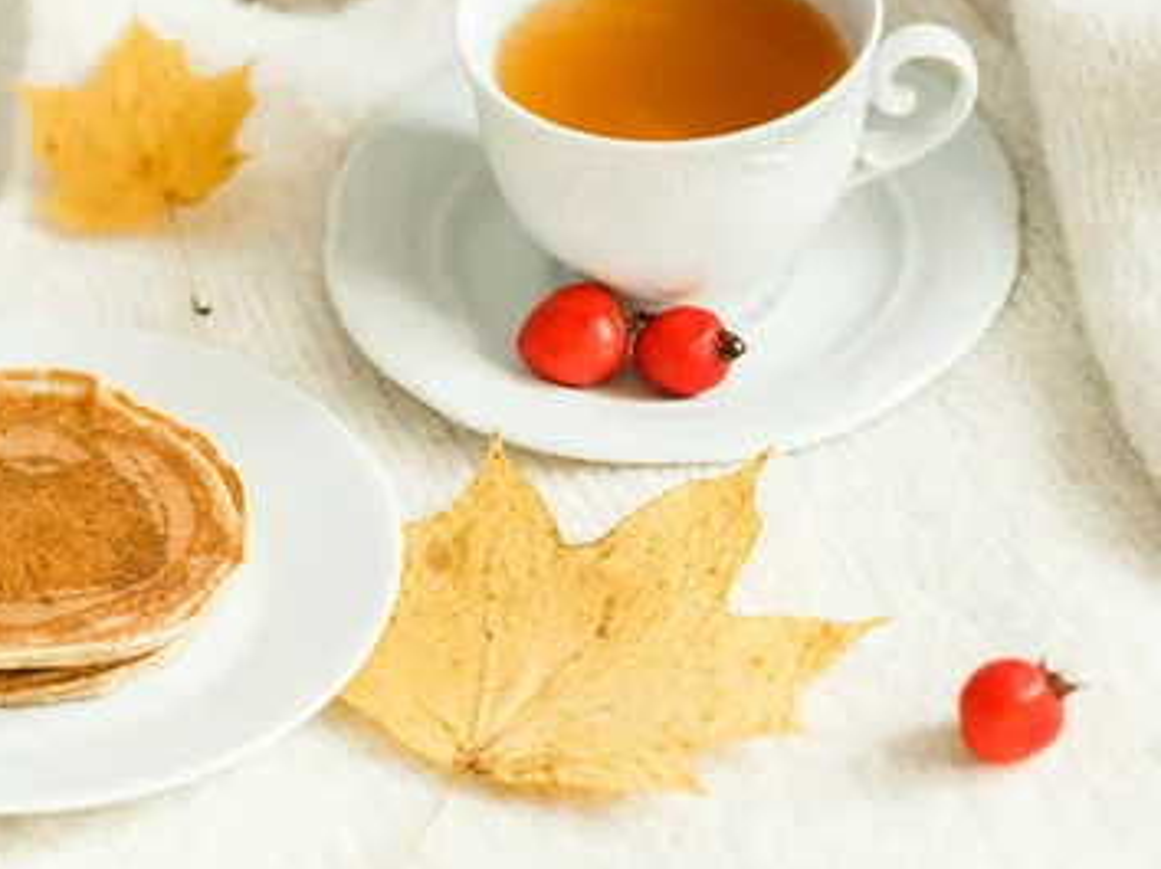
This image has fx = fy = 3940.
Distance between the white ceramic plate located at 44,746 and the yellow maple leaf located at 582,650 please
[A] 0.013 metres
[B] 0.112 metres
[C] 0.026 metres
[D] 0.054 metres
B
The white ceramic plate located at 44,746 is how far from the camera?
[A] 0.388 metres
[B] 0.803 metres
B
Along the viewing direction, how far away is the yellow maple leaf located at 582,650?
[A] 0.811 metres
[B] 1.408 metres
A
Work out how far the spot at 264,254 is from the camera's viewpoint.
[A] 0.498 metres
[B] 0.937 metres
B
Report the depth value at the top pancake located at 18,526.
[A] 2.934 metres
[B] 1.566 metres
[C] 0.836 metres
C
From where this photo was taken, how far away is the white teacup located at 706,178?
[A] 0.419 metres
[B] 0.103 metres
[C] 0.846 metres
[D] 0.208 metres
C
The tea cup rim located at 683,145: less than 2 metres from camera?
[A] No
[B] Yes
B
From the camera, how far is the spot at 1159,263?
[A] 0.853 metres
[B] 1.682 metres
A
